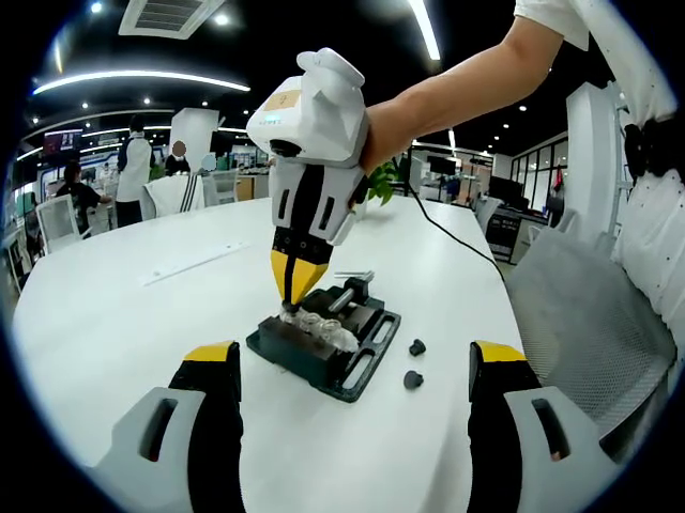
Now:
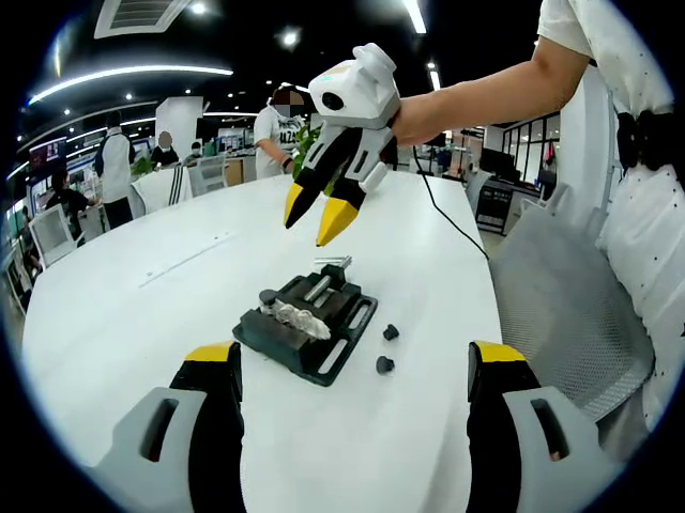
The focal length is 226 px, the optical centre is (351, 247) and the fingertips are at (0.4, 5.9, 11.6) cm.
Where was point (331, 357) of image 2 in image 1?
[356, 371]
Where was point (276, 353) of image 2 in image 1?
[296, 365]
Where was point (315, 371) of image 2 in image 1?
[339, 386]
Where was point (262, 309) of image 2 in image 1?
[283, 317]
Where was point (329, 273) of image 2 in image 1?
[352, 285]
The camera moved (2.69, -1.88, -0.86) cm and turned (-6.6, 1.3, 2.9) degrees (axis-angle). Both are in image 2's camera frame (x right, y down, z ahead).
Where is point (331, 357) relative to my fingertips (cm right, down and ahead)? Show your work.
Match in image 1: (356, 371)
Lens distortion: too large to triangulate
Estimated depth ≈ 22.5 cm
Right of the camera ≈ -2.2 cm
Down from the camera ≈ 12.1 cm
From the fingertips = (right, down, depth) - fingertips = (-2.2, 12.1, 22.5) - (0.4, 5.9, 11.6) = (-2.6, 6.2, 10.9) cm
Would closing now pinch that exact spot? no
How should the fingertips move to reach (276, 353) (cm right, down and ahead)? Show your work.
Match in image 1: (296, 365)
Lens distortion: too large to triangulate
Estimated depth ≈ 20.0 cm
Right of the camera ≈ -7.5 cm
Down from the camera ≈ 10.7 cm
From the fingertips = (right, down, depth) - fingertips = (-7.5, 10.7, 20.0) - (0.4, 5.9, 11.6) = (-7.9, 4.8, 8.4) cm
Would closing now pinch that exact spot? no
